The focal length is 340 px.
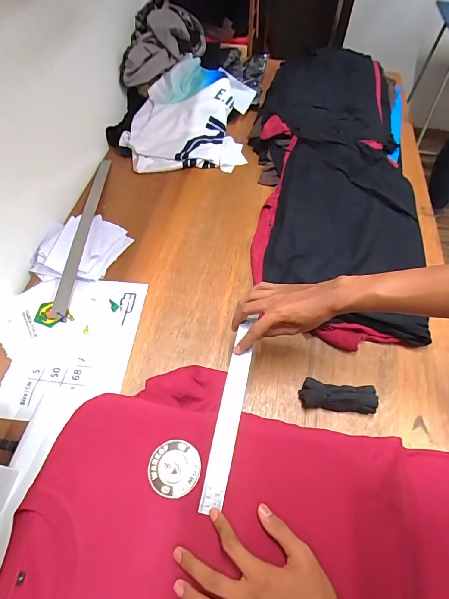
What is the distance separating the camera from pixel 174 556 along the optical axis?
0.390 meters

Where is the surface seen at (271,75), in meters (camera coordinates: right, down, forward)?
(0.173, -0.822, 1.242)

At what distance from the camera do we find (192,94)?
1014 mm

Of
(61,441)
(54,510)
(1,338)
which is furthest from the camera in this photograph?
(1,338)

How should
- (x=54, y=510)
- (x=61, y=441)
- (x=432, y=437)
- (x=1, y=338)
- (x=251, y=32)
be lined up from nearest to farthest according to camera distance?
(x=54, y=510) < (x=61, y=441) < (x=432, y=437) < (x=1, y=338) < (x=251, y=32)

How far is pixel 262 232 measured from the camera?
31.71 inches

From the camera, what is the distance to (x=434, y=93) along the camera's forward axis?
1.989 metres

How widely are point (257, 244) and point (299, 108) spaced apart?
466 millimetres

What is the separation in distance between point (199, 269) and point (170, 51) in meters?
0.690

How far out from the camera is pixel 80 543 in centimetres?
39.2

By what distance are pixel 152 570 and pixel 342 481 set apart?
0.247 m

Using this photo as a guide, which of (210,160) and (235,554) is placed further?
(210,160)

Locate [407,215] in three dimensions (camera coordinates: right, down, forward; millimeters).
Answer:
(436, -201, 806)

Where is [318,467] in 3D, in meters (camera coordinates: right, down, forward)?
(0.120, 0.215, 0.433)

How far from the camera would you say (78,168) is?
35.08 inches

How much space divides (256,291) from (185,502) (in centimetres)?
31.2

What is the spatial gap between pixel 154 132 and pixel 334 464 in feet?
3.164

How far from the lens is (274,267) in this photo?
2.372ft

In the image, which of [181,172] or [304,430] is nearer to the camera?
[304,430]

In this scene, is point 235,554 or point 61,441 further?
point 61,441

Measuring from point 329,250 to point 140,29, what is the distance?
885 mm

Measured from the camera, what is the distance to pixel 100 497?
0.417m

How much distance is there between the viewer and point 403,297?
456mm
